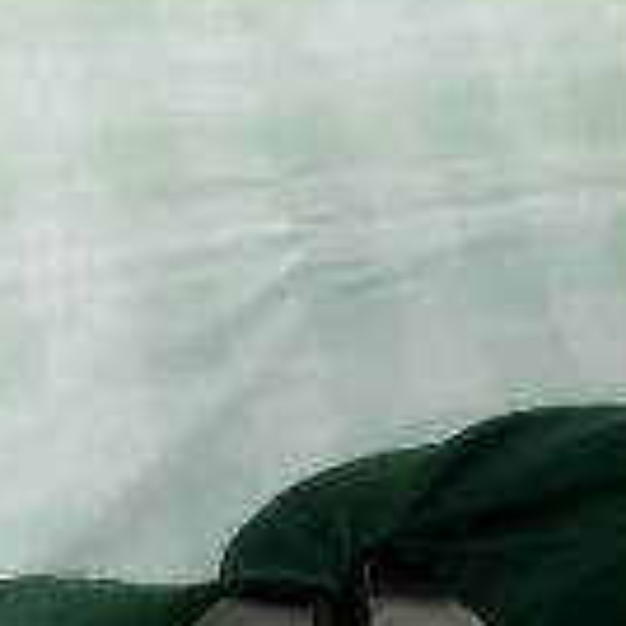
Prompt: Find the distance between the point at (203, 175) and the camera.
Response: ~19.8 inches

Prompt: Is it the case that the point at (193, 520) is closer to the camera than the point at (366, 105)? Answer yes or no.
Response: yes

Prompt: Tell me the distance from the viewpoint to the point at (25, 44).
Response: ~19.8 inches

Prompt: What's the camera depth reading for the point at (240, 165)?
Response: ~20.0 inches

